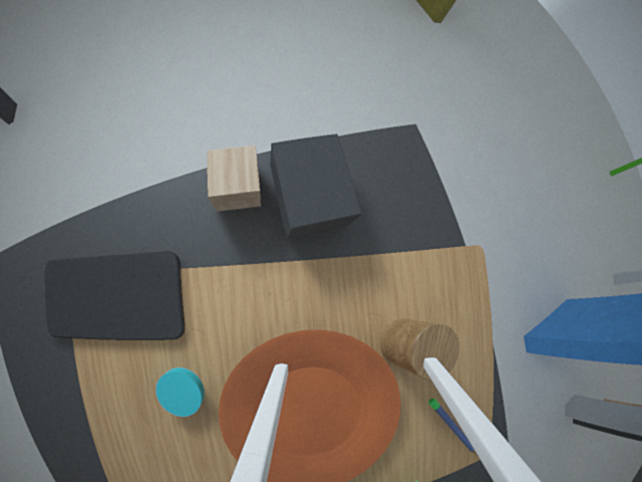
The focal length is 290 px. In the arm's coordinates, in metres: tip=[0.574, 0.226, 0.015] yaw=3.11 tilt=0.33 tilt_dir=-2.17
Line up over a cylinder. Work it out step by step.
Cylinder: pixel (419, 344)
Going straight down, the gripper lands at: (316, 334)
Error right in the picture ≈ 0.068 m
Error up in the picture ≈ -0.006 m
Picture right, in the arm's axes = (cos(yaw), sin(yaw)) = (cos(3.11), sin(3.11)) = (-1.000, 0.032)
Picture up, in the arm's axes = (-sin(yaw), cos(yaw)) = (-0.032, -1.000)
Move = error right × picture right + error up × picture up = 0.068 × (-1.000, 0.032) + (-0.006) × (-0.032, -1.000) = (-0.068, 0.008) m
Goal = tip + move = (0.574, 0.226) + (-0.068, 0.008) = (0.506, 0.234) m
Length of the move = √((-0.068)² + 0.008²) = 0.068 m
Lined up to begin with (within 0.02 m)? 0.068 ≥ 0.02, so no
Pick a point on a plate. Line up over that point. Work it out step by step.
Plate: pixel (318, 406)
Going straight down, the gripper lands at: (316, 334)
Error right in the picture ≈ 0.004 m
Error up in the picture ≈ -0.068 m
Picture right, in the arm's axes = (cos(yaw), sin(yaw)) = (cos(3.11), sin(3.11)) = (-1.000, 0.032)
Picture up, in the arm's axes = (-sin(yaw), cos(yaw)) = (-0.032, -1.000)
Move = error right × picture right + error up × picture up = 0.004 × (-1.000, 0.032) + (-0.068) × (-0.032, -1.000) = (-0.002, 0.068) m
Goal = tip + move = (0.574, 0.226) + (-0.002, 0.068) = (0.572, 0.294) m
Length of the move = √((-0.002)² + 0.068²) = 0.068 m
Lined up to begin with (within 0.02 m)? 0.068 ≥ 0.02, so no
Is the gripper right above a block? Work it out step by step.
Block: pixel (233, 178)
Going straight down, the gripper lands at: (316, 334)
Error right in the picture ≈ -0.068 m
Error up in the picture ≈ 0.119 m
Picture right, in the arm's axes = (cos(yaw), sin(yaw)) = (cos(3.11), sin(3.11)) = (-1.000, 0.032)
Picture up, in the arm's axes = (-sin(yaw), cos(yaw)) = (-0.032, -1.000)
Move = error right × picture right + error up × picture up = -0.068 × (-1.000, 0.032) + 0.119 × (-0.032, -1.000) = (0.064, -0.121) m
Goal = tip + move = (0.574, 0.226) + (0.064, -0.121) = (0.638, 0.105) m
Length of the move = √(0.064² + (-0.121)²) = 0.137 m
Lined up (within 0.02 m)? 0.137 ≥ 0.02, so no
